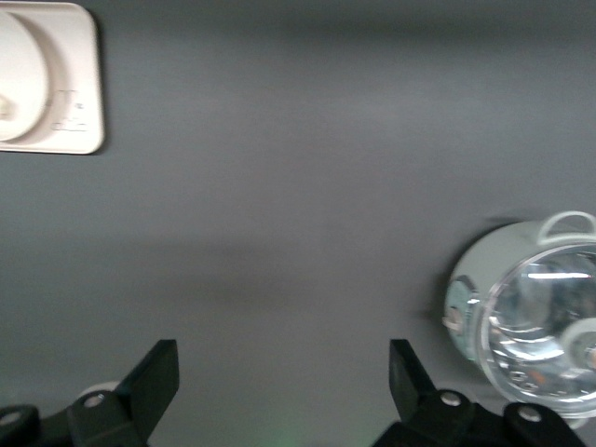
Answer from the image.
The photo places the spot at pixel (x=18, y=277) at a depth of 0.637 m.
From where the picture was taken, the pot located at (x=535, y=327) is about 0.550 m away.
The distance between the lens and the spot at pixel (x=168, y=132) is 0.569 m.
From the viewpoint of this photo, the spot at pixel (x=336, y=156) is 0.560 m away.
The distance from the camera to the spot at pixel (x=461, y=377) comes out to 0.623 m.
